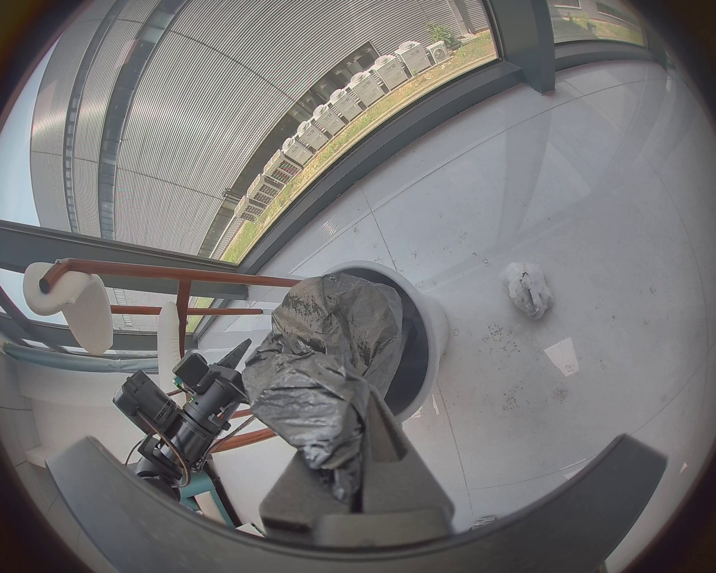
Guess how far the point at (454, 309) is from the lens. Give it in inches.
15.4 inches
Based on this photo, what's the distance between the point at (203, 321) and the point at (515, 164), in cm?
206.2 centimeters
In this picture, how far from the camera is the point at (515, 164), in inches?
12.6 inches
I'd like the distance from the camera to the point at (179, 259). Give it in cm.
69.1 centimeters
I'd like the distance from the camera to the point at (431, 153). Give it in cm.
44.9 centimeters
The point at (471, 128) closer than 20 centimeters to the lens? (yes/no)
No
